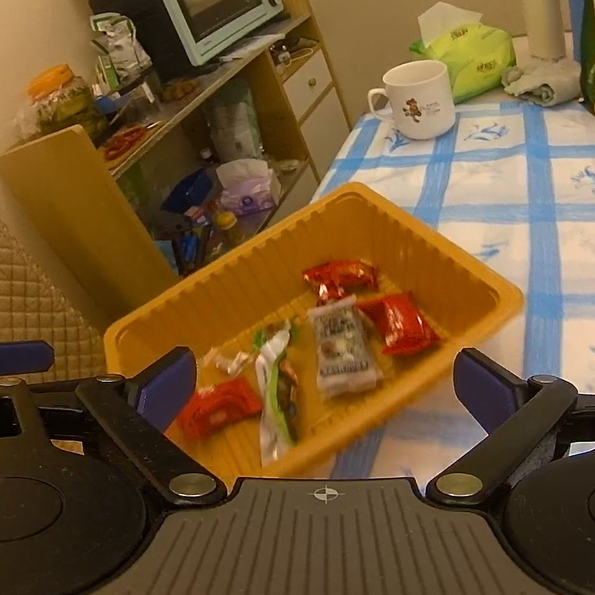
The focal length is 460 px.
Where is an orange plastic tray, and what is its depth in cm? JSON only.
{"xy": [250, 289], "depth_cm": 40.3}
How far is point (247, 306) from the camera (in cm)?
40.5
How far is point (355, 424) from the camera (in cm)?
23.8
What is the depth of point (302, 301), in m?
0.42
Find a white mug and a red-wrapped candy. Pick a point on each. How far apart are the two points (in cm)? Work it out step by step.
White mug: pixel (416, 89), depth ≈ 51.5 cm
Red-wrapped candy: pixel (405, 333), depth ≈ 31.9 cm
Difference across the image ≈ 25.5 cm
Depth difference = 51.5 − 31.9 = 19.6 cm
Distance = √(difference across the image² + depth difference²) = √(25.5² + 19.6²) = 32.2 cm
